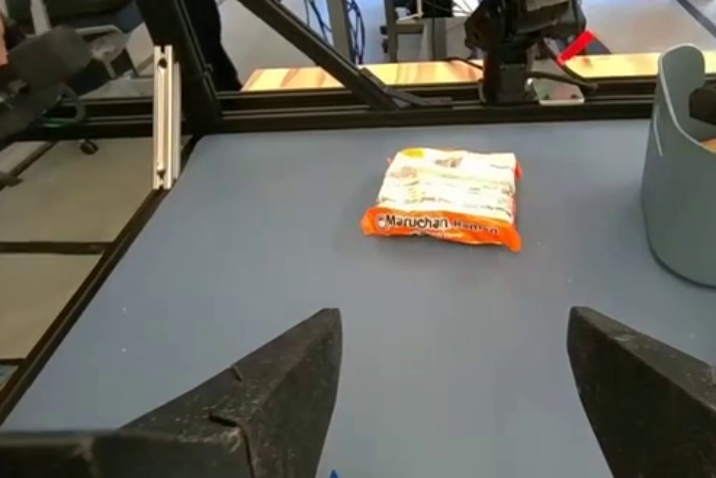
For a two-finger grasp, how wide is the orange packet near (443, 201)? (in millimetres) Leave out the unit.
115

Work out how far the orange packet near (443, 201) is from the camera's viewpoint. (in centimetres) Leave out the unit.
38.6

